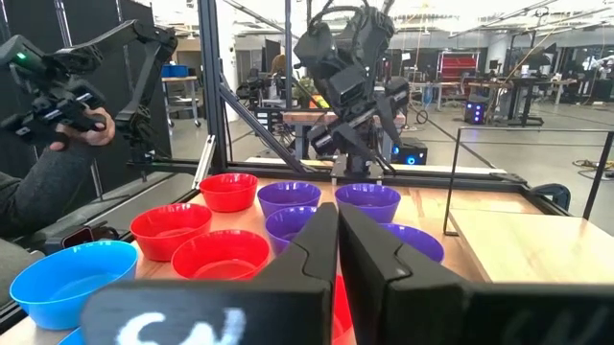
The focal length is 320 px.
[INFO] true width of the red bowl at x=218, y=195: 0.12 m.
